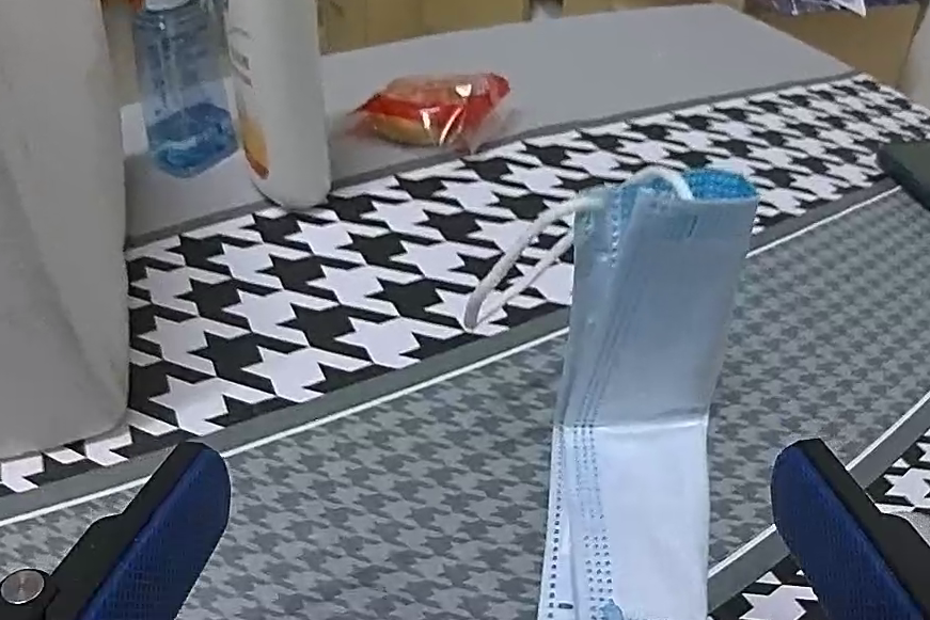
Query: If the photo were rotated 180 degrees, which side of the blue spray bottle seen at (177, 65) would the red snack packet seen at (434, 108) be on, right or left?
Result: Left.
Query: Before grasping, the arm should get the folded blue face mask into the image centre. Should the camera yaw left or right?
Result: Right.
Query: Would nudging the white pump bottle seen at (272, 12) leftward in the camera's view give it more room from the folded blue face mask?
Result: Yes.
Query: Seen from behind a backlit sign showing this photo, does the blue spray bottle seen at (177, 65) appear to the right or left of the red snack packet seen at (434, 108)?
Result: Right.
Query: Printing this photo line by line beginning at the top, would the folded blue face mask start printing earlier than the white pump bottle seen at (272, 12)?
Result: No.
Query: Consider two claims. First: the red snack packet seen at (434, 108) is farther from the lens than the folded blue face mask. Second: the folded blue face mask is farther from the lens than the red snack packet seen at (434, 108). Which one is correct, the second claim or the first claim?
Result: The first claim.
